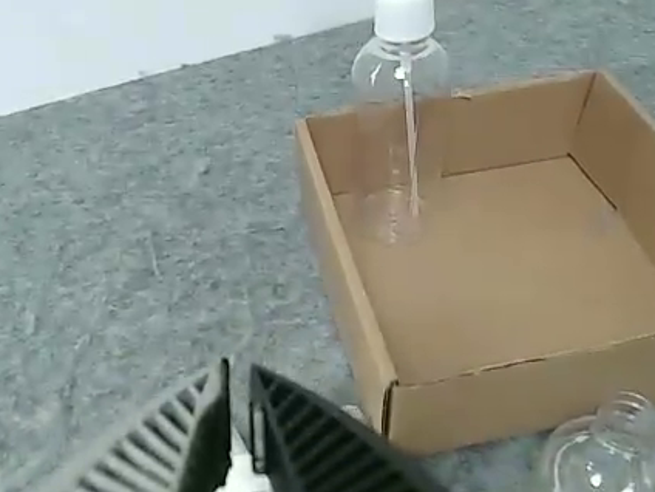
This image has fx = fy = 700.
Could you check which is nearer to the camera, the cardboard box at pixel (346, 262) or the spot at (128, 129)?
The cardboard box at pixel (346, 262)
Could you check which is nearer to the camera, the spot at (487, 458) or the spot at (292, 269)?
The spot at (487, 458)
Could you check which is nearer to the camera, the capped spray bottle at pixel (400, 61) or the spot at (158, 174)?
The capped spray bottle at pixel (400, 61)
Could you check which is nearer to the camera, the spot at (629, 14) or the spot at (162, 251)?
The spot at (162, 251)
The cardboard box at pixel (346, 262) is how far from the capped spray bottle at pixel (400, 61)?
94 mm
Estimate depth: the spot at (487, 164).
415 mm
